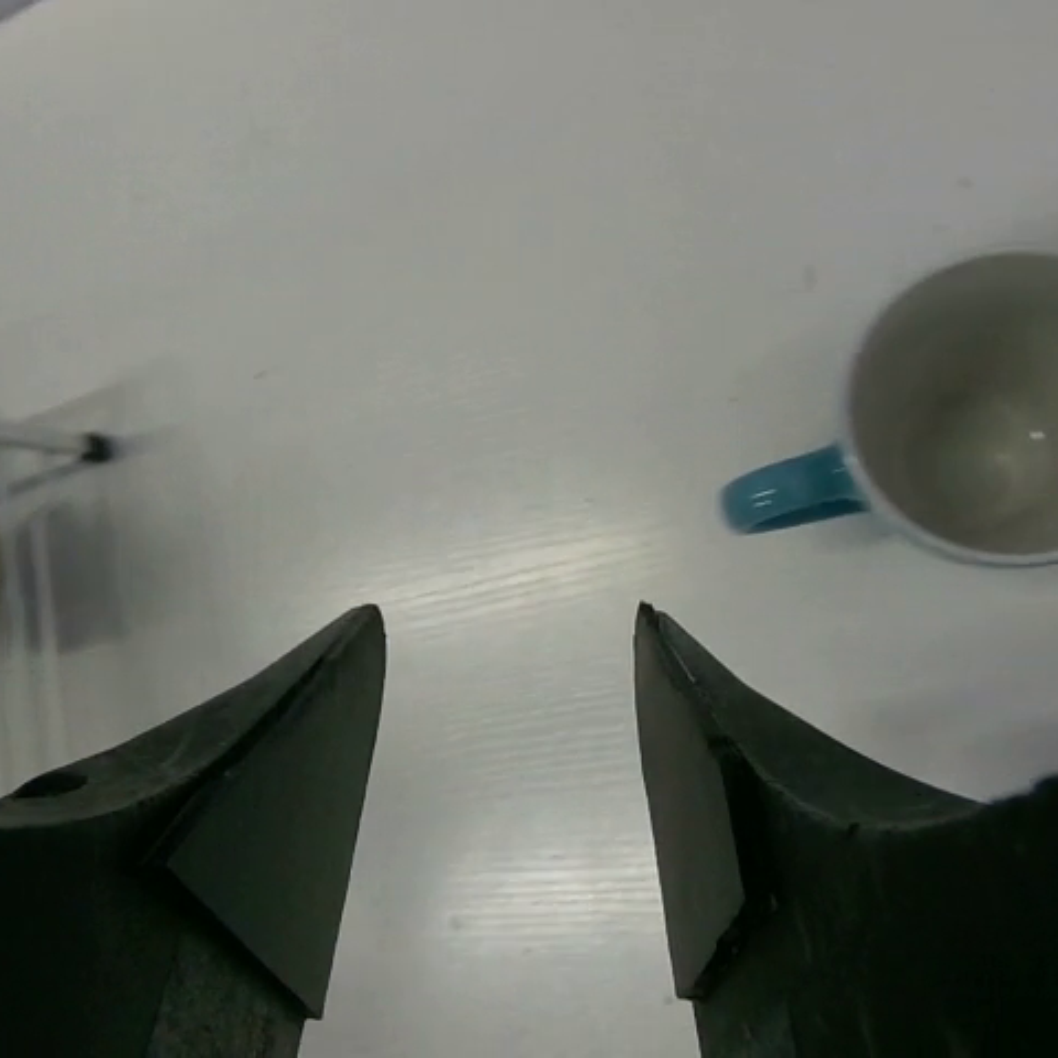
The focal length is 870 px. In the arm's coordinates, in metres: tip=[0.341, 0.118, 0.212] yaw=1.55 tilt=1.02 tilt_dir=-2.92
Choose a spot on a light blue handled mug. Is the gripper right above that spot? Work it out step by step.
Light blue handled mug: pixel (1026, 391)
Going straight down, the gripper lands at: (722, 620)
Error right in the picture ≈ 0.103 m
Error up in the picture ≈ 0.074 m
Picture right, in the arm's axes = (cos(yaw), sin(yaw)) = (cos(1.55), sin(1.55)) = (0.021, 1.000)
Picture up, in the arm's axes = (-sin(yaw), cos(yaw)) = (-1.000, 0.021)
Move = error right × picture right + error up × picture up = 0.103 × (0.021, 1.000) + 0.074 × (-1.000, 0.021) = (-0.072, 0.105) m
Goal = tip + move = (0.341, 0.118) + (-0.072, 0.105) = (0.269, 0.223) m
Length of the move = √((-0.072)² + 0.105²) = 0.127 m
Lined up (within 0.02 m)? 0.127 ≥ 0.02, so no
